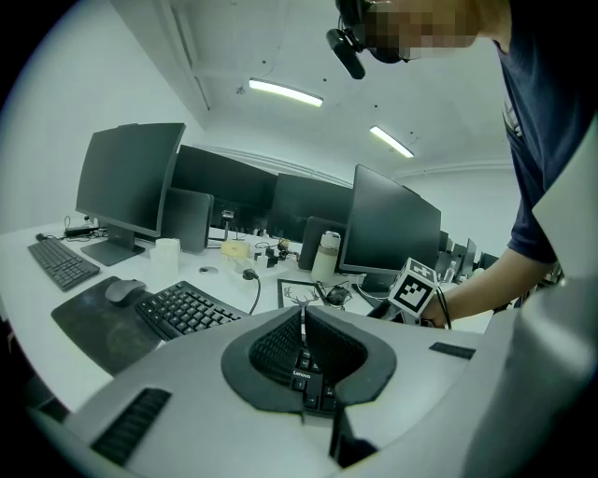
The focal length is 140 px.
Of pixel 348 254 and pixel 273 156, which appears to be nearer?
pixel 348 254

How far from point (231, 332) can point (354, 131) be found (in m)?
3.947

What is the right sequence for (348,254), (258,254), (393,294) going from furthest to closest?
(258,254) → (348,254) → (393,294)

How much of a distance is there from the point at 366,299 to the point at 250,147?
3.429m

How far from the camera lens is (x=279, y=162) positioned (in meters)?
2.838

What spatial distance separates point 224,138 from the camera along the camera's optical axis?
8.345ft

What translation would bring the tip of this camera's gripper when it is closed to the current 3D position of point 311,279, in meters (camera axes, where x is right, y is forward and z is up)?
(0.040, 0.447, -0.114)

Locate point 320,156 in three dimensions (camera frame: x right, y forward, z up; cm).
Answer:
(50.1, 304.1, 194.3)

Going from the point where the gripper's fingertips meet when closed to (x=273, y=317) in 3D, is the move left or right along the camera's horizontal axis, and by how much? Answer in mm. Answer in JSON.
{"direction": "left", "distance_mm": 26}

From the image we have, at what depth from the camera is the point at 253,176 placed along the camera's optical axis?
746mm

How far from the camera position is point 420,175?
9.200ft

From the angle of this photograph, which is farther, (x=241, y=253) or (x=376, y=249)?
(x=241, y=253)

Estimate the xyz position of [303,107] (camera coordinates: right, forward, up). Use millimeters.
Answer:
(74, 2366, 2787)

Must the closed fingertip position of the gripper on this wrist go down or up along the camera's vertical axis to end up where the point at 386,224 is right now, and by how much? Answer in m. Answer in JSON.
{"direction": "up", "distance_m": 0.098}

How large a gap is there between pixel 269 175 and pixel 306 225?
1.456 feet

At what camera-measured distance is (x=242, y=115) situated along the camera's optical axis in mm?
2498

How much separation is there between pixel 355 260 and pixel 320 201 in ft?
1.513

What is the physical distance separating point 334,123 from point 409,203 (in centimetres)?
336.4

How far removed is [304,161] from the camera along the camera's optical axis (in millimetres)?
2991

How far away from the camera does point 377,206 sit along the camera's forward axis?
404mm

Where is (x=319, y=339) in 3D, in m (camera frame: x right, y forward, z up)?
(0.014, 0.088, -0.072)

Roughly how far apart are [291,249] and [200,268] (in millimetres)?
597

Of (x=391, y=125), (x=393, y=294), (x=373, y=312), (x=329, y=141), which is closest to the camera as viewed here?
(x=393, y=294)

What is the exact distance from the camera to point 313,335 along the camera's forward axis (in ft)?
0.310

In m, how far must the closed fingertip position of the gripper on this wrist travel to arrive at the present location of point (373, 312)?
0.289

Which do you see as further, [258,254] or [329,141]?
[329,141]

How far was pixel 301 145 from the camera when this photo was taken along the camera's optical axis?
290.2cm
